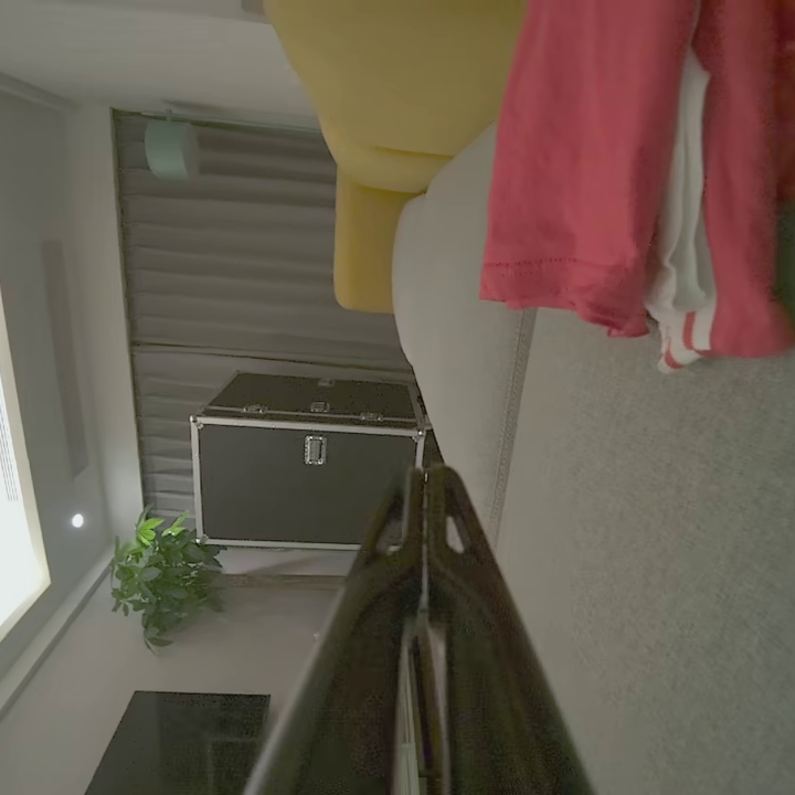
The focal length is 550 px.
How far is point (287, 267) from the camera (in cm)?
346.6
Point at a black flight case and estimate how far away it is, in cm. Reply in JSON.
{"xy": [310, 476], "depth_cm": 279.4}
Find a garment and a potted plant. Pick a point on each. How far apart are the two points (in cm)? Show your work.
Garment: pixel (607, 165), depth ≈ 17.5 cm
Potted plant: pixel (166, 575), depth ≈ 323.7 cm
Offset across the image ≈ 181.7 cm
Depth offset = 323.7 − 17.5 = 306.2 cm
Distance = √(offset across the image² + depth offset²) = √(181.7² + 306.2²) = 356.1 cm
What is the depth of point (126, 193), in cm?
326.2
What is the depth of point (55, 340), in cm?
329.1
